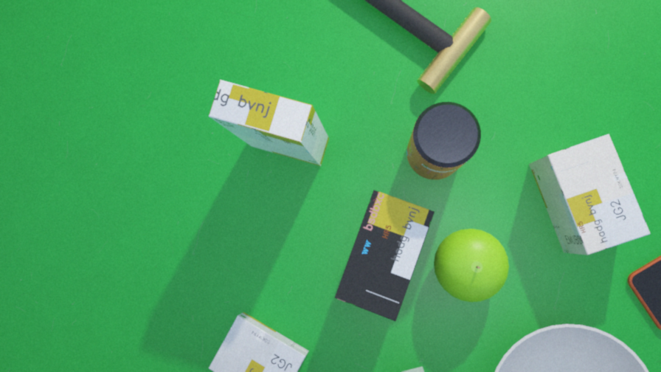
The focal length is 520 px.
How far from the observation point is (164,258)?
2.125ft

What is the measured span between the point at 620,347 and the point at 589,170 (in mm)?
188

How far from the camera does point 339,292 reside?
0.55 m

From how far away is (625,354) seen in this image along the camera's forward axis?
1.805ft

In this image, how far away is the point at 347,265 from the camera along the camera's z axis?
0.56 metres

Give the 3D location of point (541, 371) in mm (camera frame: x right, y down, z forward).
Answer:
(239, 211, 592)

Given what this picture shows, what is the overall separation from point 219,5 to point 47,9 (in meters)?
0.23

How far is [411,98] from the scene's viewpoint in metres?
0.64

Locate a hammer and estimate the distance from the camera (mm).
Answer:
[436, 38], 617 mm

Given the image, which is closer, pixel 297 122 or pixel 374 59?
pixel 297 122

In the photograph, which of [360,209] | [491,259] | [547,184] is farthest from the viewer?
[360,209]

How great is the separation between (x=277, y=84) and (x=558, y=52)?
1.130 feet

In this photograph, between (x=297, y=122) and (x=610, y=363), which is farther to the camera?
(x=610, y=363)

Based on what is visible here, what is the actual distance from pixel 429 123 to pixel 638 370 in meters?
0.34

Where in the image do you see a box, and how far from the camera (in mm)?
(589, 197), 541 mm

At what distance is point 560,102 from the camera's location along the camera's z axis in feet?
2.04

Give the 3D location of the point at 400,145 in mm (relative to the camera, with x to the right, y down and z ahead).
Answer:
(85, -49, 634)

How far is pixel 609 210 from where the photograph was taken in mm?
538

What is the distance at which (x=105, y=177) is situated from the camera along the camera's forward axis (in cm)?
66.4
